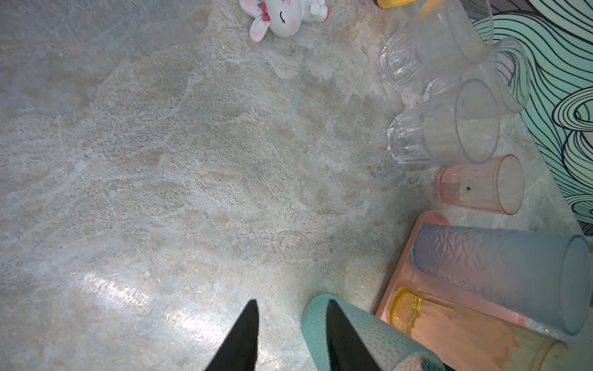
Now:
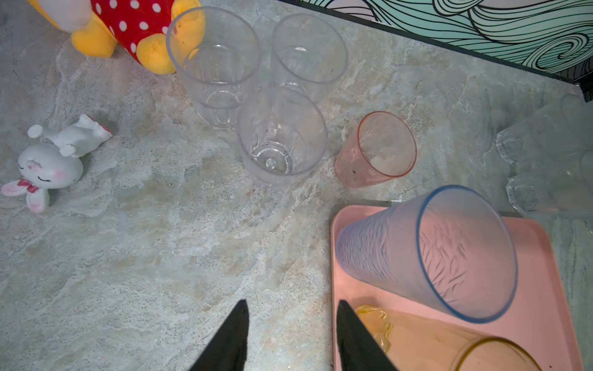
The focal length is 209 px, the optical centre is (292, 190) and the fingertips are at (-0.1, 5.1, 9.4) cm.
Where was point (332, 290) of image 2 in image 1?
[397, 262]
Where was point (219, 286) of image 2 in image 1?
[333, 202]
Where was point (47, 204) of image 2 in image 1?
[260, 39]
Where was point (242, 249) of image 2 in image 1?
[359, 187]
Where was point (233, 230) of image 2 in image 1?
[359, 168]
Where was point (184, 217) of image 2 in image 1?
[335, 131]
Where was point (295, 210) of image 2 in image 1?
[401, 187]
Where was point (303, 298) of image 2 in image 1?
[377, 254]
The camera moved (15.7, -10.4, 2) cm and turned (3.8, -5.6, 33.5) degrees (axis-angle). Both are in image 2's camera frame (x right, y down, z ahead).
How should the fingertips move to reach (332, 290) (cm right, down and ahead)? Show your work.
In image 1: (397, 262)
Lens distortion: small
Without the rotation = (397, 262) rotated by (-3.8, 5.6, -33.5) degrees = (454, 200)
Parallax in x = 454 − 332 = 122 px
Pixels from centre = 454 − 292 = 162 px
Depth = (focal length × move right − pixels from centre × move ahead) / parallax = (209 × 15.7 − 162 × 2) / 122 = (3281.3 − 324) / 122 = 2957.3 / 122 = 24.2 cm
Right of the camera ≈ 4.7 cm
Down from the camera ≈ 10.9 cm
From the fingertips = (right, down, depth) − fingertips = (4.7, 10.9, 24.2) − (-0.1, 5.1, 9.4) = (4.8, 5.8, 14.8) cm
Would the fingertips close on that exact spot? no
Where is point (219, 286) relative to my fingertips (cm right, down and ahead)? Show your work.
In image 1: (333, 202)
Lens distortion: small
Without the rotation = (333, 202) rotated by (-3.8, 5.6, -33.5) degrees = (357, 184)
Parallax in x = 357 − 219 = 138 px
Pixels from centre = 357 − 292 = 65 px
Depth = (focal length × move right − pixels from centre × move ahead) / parallax = (209 × 15.7 − 65 × 2) / 138 = (3281.3 − 130) / 138 = 3151.3 / 138 = 22.8 cm
Right of the camera ≈ -8.0 cm
Down from the camera ≈ 9.8 cm
From the fingertips = (right, down, depth) − fingertips = (-8.0, 9.8, 22.8) − (-0.1, 5.1, 9.4) = (-7.9, 4.7, 13.4) cm
Would the fingertips close on that exact spot? no
